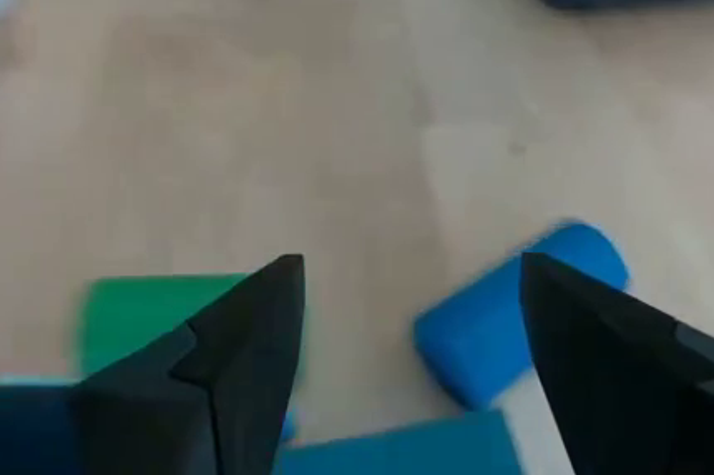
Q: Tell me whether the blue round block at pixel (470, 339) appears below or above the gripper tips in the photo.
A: Below
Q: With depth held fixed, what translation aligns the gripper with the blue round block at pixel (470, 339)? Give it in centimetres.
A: Right 1.8cm, down 3.4cm
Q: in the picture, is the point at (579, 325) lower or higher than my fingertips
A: Lower
